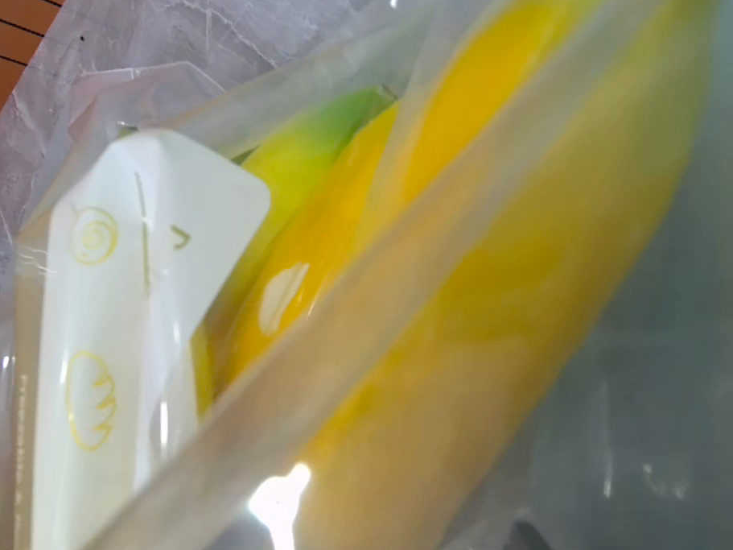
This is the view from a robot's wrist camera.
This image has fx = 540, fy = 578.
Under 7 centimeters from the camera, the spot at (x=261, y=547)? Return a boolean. False
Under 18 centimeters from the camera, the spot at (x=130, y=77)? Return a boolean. False
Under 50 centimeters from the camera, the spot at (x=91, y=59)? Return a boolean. True
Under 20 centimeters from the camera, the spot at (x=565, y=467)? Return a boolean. True
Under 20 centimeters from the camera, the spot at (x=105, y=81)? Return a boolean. False
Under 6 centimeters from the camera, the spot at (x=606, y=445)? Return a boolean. False
